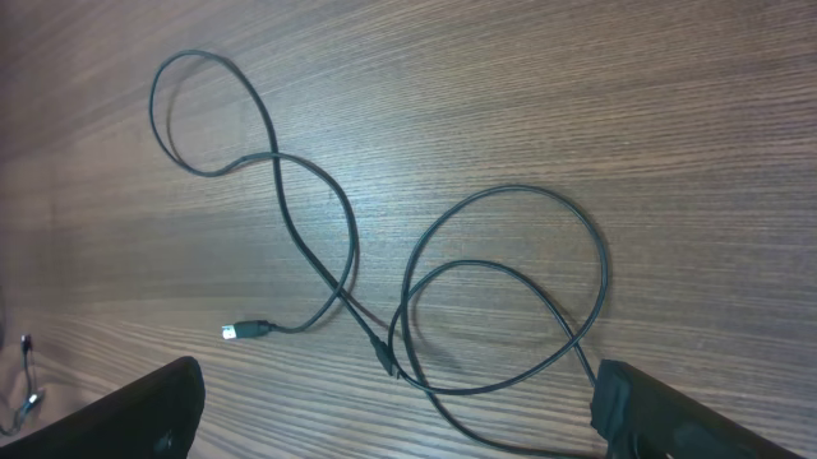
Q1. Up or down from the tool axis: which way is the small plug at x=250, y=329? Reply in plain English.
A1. For pointing at the small plug at x=250, y=329, the required vertical shift in the end effector's frame is down.

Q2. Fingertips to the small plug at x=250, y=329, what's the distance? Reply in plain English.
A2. The distance separating the small plug at x=250, y=329 from the fingertips is 0.315 metres.

